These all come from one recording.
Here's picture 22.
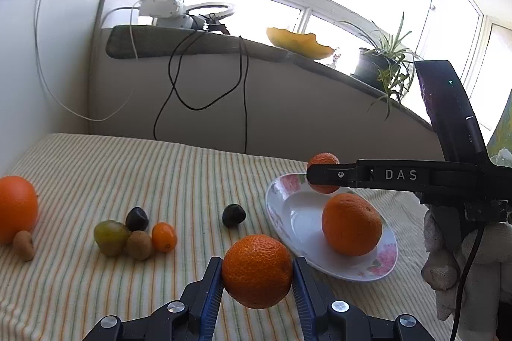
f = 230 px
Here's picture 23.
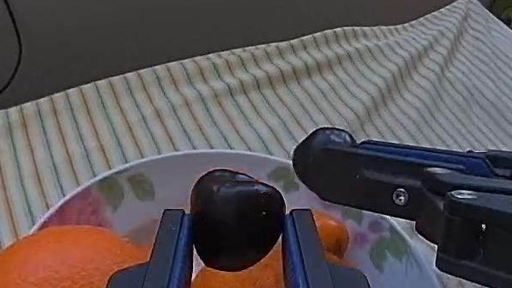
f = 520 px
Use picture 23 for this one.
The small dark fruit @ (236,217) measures 2.1 centimetres across.
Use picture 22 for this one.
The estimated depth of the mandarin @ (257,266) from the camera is 9.9 centimetres.
